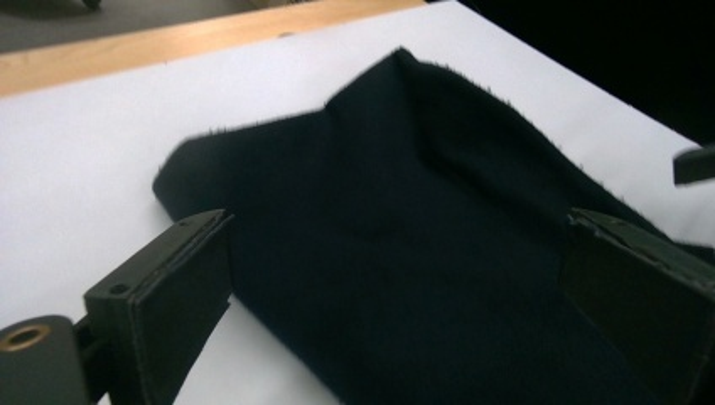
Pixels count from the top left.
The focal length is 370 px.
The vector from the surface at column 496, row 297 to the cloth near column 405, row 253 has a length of 6.0 centimetres.
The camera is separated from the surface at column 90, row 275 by 19.2 centimetres.
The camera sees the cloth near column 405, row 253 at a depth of 22.8 centimetres.
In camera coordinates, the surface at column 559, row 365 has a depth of 19.7 centimetres.
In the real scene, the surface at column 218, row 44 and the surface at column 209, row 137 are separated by 18.7 centimetres, point to point.
